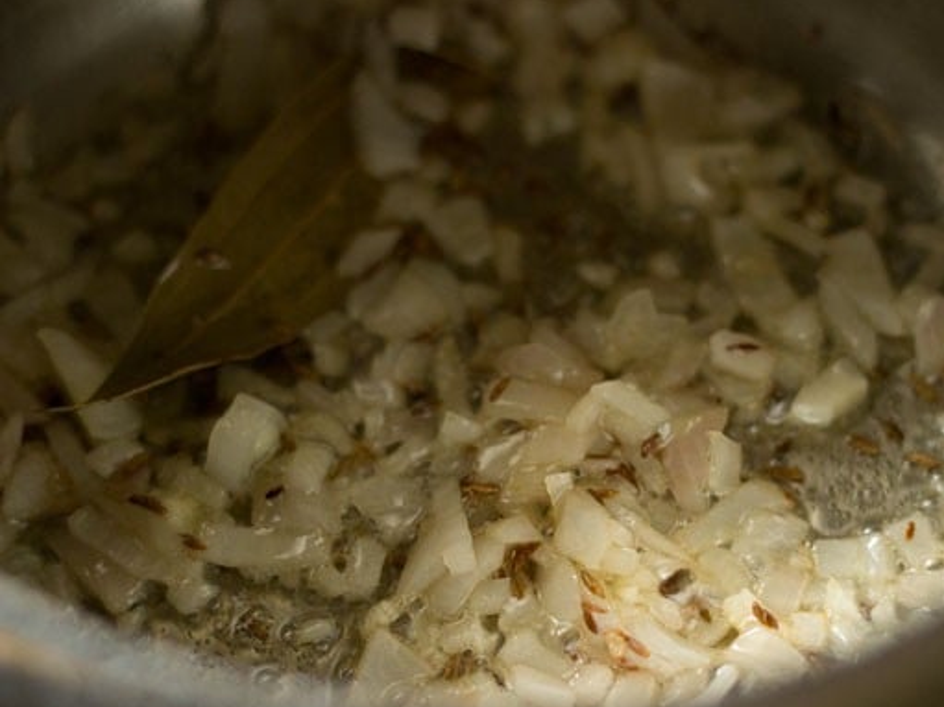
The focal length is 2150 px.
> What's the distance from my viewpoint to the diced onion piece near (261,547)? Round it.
28 cm
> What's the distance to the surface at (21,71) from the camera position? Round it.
32 cm
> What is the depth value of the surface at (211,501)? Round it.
28 cm
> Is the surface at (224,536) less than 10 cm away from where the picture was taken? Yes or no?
no
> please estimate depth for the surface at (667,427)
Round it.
29 cm
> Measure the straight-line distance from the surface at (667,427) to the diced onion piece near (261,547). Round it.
6 cm
